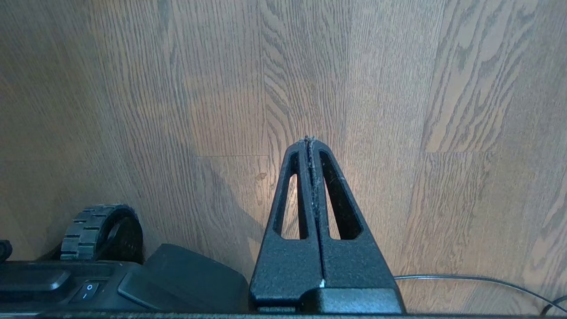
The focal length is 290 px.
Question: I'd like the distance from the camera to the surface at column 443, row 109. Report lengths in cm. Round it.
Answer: Approximately 44 centimetres.

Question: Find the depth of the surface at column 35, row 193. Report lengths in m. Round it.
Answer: About 0.52 metres from the camera.

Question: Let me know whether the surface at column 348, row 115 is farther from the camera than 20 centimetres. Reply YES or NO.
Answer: YES

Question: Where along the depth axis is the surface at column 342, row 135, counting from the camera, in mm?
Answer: About 458 millimetres.

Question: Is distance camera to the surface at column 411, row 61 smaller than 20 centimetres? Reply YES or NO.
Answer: NO

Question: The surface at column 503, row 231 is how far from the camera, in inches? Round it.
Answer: 21 inches or so.

